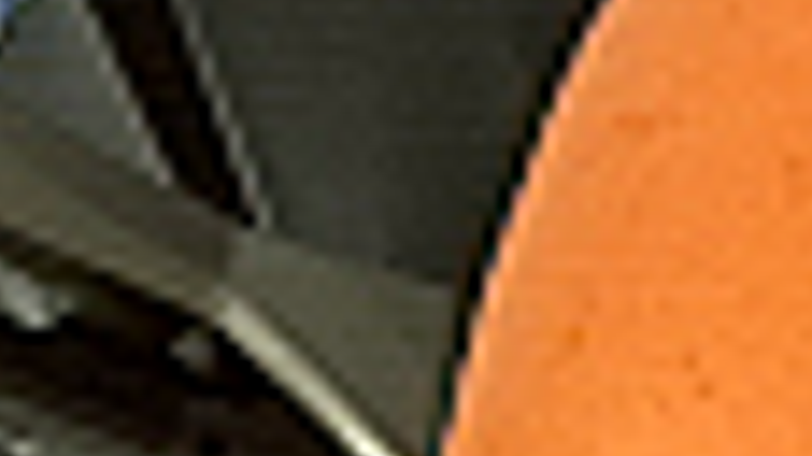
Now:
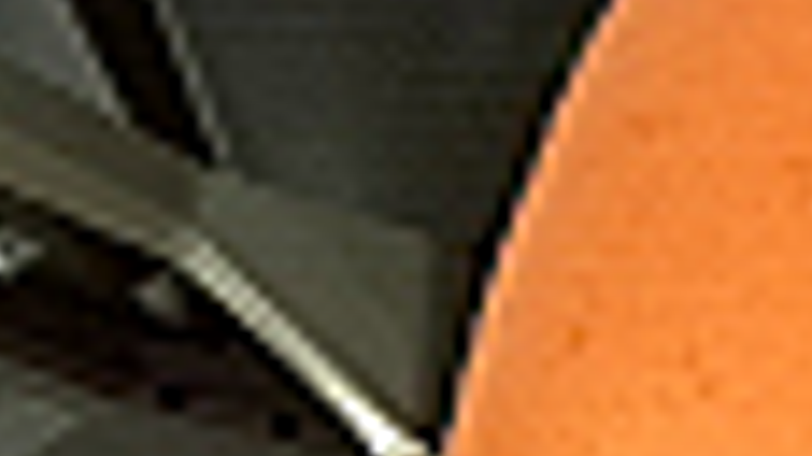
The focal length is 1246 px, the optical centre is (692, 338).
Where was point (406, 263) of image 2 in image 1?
[432, 319]
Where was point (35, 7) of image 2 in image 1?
[77, 53]
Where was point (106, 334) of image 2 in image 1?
[146, 390]
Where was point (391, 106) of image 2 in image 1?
[420, 153]
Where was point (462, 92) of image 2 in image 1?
[490, 142]
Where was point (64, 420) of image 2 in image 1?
out of view
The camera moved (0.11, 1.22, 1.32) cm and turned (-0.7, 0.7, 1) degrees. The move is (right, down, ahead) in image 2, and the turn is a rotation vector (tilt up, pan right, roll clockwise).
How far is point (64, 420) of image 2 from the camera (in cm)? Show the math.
Match in image 1: out of view, so can't triangulate
Estimated depth ≈ 34.9 cm
